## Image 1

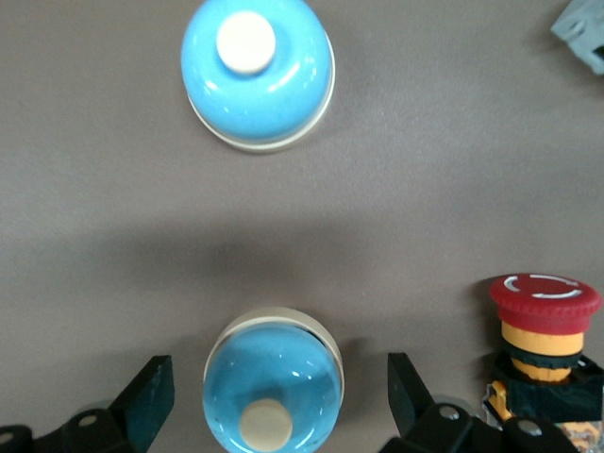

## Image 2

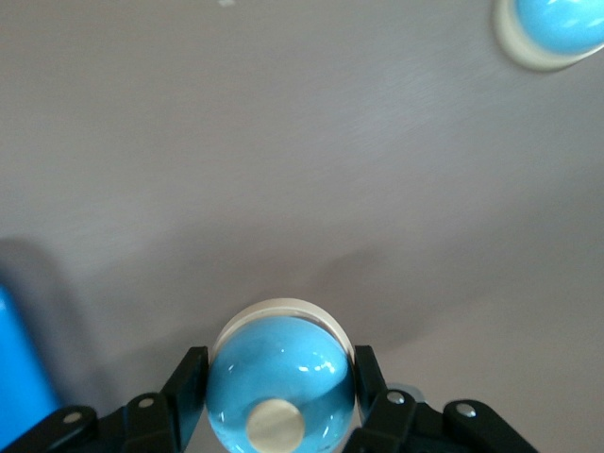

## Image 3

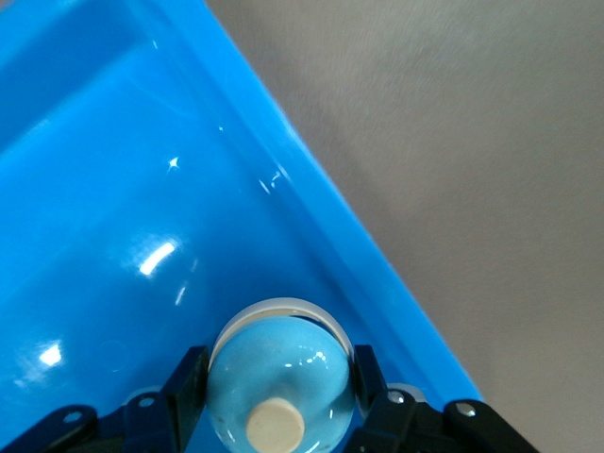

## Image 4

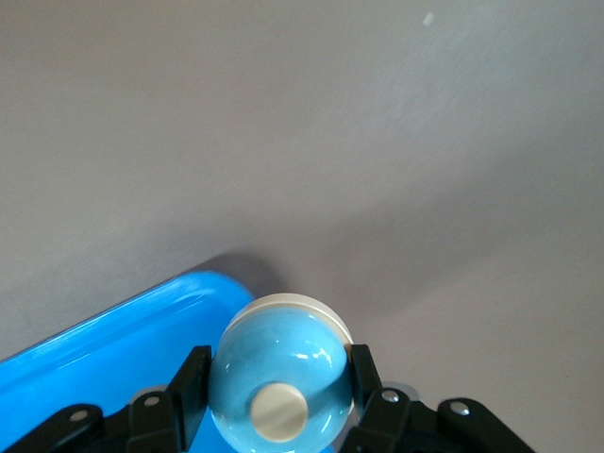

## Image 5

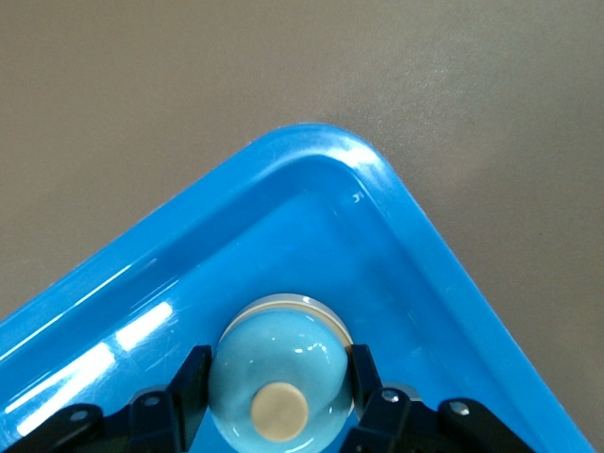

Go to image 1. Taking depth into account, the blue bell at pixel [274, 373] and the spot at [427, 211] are 10 cm apart.
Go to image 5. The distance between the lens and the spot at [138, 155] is 17 cm.
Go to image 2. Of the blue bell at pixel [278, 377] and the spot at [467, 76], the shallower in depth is the blue bell at pixel [278, 377].
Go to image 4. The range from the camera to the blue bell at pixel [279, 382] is 13 cm.
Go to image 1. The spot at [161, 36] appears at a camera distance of 16 cm.
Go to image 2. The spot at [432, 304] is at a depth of 22 cm.
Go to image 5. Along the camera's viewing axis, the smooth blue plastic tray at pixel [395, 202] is 14 cm out.
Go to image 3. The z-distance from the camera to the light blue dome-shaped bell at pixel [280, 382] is 12 cm.
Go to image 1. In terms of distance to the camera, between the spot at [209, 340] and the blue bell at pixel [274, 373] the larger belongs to the spot at [209, 340].
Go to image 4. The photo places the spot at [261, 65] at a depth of 24 cm.
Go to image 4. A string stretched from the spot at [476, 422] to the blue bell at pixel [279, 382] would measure 6 cm.
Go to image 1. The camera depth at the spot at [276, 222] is 17 cm.
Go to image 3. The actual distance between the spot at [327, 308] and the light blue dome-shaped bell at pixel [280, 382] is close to 6 cm.
